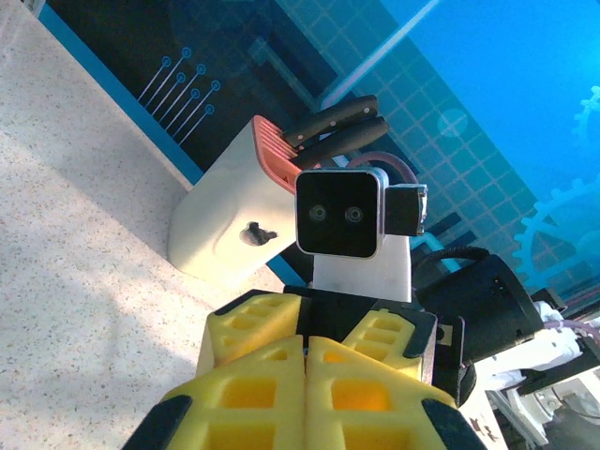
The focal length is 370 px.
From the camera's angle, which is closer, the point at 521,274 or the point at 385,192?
the point at 385,192

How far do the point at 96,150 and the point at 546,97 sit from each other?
2.108ft

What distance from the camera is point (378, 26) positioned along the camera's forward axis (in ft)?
1.750

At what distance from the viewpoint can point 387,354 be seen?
0.365 feet

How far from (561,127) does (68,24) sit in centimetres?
84.3

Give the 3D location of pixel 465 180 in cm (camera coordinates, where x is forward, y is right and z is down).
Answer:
(58.3, 26.5, -7.1)

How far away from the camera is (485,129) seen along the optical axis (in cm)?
54.7

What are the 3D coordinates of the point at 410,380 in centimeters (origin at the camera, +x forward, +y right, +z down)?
(6.9, 2.1, 3.0)

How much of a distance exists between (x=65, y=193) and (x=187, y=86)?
306 millimetres

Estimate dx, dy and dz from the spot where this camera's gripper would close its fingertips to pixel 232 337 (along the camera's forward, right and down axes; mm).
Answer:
(26, -23, 3)

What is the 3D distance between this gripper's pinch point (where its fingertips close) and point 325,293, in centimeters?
8.4

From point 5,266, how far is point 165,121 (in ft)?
1.354

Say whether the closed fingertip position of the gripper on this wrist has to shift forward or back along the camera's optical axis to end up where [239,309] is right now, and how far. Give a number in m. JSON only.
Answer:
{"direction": "forward", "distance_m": 0.050}

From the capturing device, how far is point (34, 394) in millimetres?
302

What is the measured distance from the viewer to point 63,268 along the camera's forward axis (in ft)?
1.254

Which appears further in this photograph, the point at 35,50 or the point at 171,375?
the point at 35,50

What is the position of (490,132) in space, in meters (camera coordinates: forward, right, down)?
(0.547, 0.288, -0.139)

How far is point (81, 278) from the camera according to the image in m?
0.390

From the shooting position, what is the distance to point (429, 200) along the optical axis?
60.9 cm

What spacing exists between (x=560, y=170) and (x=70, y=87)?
0.753m

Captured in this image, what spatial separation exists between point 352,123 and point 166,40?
0.382 m

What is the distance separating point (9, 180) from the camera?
1.300 feet

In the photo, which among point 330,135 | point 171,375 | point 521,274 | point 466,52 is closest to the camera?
point 171,375

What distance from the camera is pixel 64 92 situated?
538mm

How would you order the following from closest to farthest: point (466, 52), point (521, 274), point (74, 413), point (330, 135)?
point (74, 413) → point (330, 135) → point (466, 52) → point (521, 274)

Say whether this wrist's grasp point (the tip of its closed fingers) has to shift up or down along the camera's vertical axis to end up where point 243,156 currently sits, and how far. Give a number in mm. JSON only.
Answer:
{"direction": "up", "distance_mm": 115}

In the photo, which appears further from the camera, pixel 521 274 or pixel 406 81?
pixel 521 274
